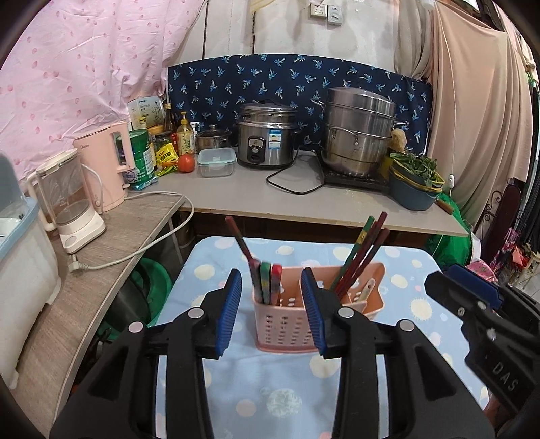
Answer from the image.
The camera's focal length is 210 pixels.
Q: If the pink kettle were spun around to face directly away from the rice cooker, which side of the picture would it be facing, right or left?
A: Left.
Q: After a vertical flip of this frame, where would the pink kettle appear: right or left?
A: Left.
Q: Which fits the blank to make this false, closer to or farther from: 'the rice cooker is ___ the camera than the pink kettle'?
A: Closer to.
